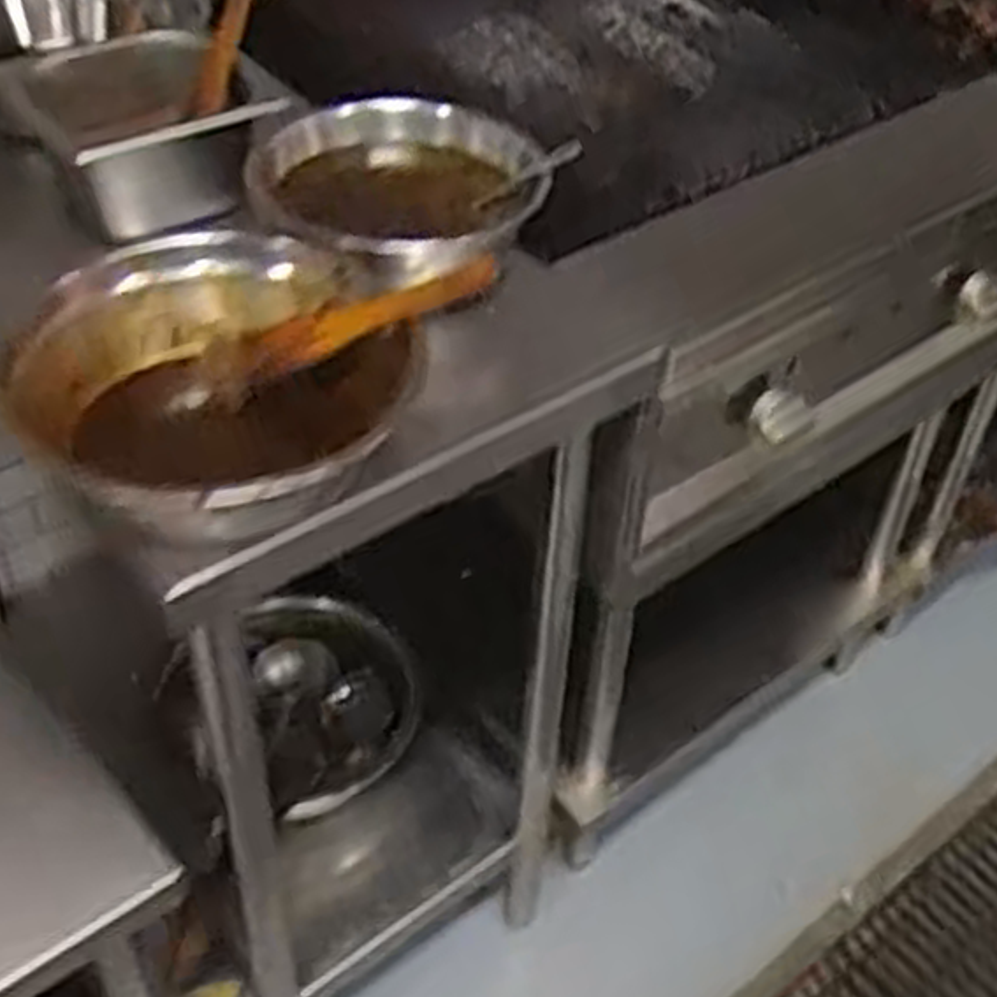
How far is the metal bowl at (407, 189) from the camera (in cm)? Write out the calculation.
Endpoints: (245, 191), (549, 191)
Actual span ≈ 22.0 cm
Apparent span = 549 - 245 = 304 px
Focal length ≈ 1300 px
Distance = focal length · actual span / apparent span = 1300 · 22.0 / 304 = 94.1 cm
